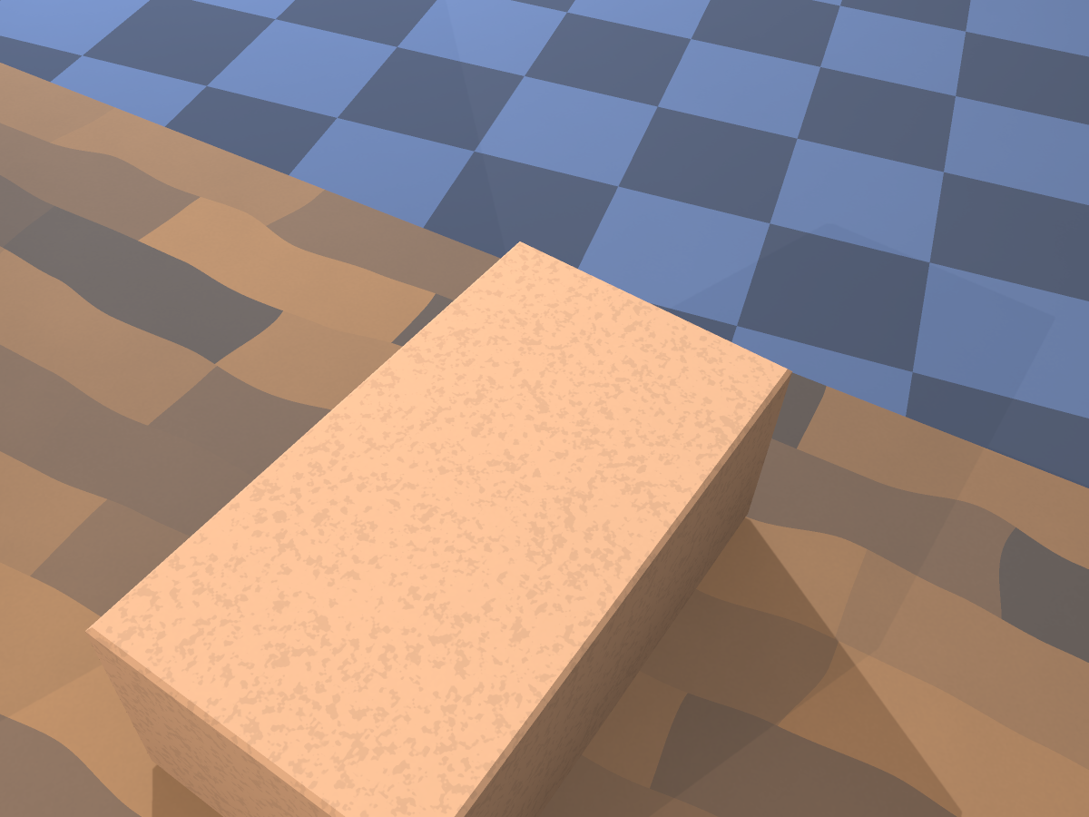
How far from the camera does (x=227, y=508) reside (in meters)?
0.167

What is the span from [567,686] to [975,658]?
0.093m

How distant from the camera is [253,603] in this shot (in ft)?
0.512

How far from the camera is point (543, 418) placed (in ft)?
0.597

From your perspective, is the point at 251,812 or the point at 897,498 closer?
the point at 251,812

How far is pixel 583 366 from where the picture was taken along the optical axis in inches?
7.50

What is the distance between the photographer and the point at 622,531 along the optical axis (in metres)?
0.167

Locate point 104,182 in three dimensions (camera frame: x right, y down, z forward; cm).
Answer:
(-11.6, -6.0, 28.9)

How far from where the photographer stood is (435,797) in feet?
0.454

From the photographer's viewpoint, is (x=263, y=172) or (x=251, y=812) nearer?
(x=251, y=812)

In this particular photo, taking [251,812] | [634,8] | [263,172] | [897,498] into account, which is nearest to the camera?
[251,812]

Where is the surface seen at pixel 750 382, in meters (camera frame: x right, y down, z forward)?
(0.036, -0.004, 0.190)

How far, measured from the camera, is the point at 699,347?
0.640 ft

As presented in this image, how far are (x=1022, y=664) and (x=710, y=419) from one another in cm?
8.0

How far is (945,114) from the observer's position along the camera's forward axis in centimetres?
33.1

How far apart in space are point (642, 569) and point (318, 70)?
0.226 meters
